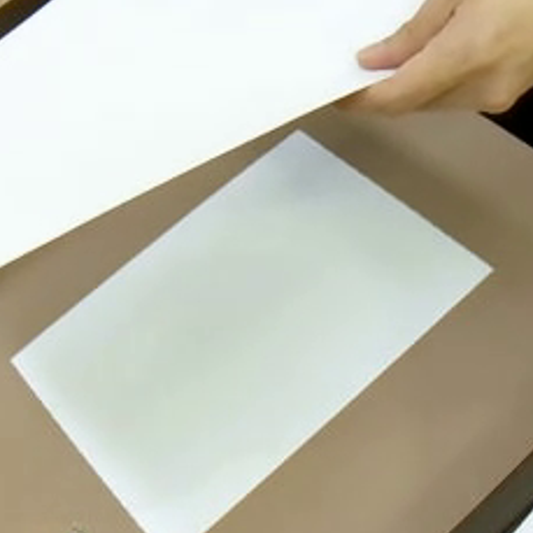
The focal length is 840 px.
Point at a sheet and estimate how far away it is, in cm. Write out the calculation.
Location: (261, 313)
Edges: (89, 462), (391, 195)
Apparent size = √((391 - 89)² + (462 - 195)²) = 403 px
Physical size ≈ 29.3 cm
Distance = focal length × physical size / apparent size = 840 × 29.3 / 403 = 61.1 cm
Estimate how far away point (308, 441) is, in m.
0.535
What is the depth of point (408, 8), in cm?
43.5
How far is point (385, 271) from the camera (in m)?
0.594
